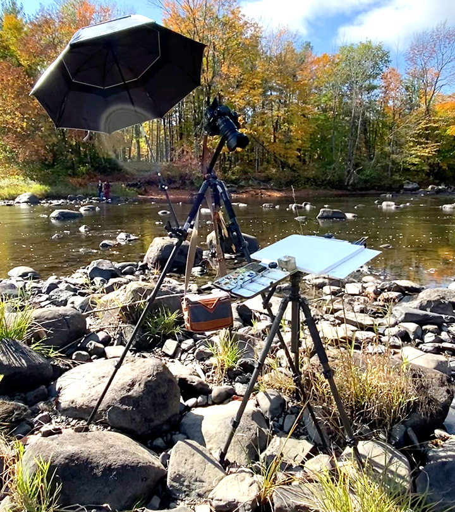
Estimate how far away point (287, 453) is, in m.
2.365
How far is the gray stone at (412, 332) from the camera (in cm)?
442.6
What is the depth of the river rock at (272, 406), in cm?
273.2
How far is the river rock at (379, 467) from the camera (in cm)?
215.0
